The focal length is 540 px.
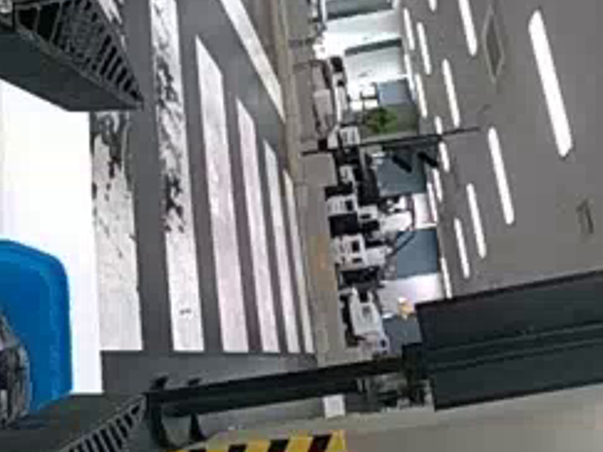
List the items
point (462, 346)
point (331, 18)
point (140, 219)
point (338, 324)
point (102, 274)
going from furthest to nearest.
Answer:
point (331, 18)
point (338, 324)
point (140, 219)
point (102, 274)
point (462, 346)

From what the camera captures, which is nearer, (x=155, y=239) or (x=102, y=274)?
(x=102, y=274)

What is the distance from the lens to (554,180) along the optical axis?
4.887 m

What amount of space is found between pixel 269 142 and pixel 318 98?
2.892m

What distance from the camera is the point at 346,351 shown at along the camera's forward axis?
23.954 feet

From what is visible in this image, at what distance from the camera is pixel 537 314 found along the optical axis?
1.594m

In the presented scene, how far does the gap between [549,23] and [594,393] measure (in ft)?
11.095

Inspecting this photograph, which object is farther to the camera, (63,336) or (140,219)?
(140,219)

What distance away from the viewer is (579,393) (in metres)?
2.261

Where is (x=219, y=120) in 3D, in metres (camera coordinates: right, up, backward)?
(-0.612, 0.796, -4.174)

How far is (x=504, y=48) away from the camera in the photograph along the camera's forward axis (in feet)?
19.476

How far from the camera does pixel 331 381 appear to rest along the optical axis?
1.619 metres

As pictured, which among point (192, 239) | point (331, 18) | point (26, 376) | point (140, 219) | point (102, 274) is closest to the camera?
point (26, 376)

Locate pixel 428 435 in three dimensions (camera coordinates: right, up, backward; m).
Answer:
(0.532, -0.882, -2.195)

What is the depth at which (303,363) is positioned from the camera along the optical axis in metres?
5.858

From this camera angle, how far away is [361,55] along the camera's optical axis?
336.61 inches

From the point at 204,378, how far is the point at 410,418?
3.907ft

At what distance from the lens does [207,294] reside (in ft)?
10.646

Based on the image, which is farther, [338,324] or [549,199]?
[338,324]

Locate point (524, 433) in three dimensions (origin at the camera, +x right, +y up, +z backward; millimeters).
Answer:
(921, -855, -2125)

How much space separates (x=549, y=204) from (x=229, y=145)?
3.127 m

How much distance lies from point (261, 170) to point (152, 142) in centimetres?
250.7

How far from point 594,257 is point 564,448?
2.524m
